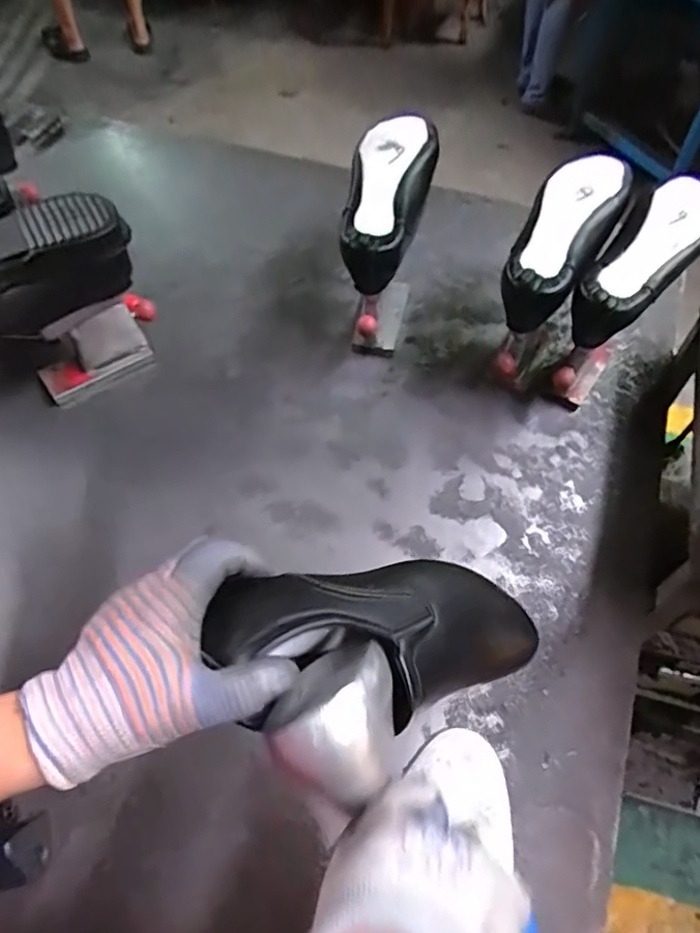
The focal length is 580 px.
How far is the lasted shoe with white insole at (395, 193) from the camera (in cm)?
74.3
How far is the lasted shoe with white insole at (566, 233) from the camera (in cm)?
70.9
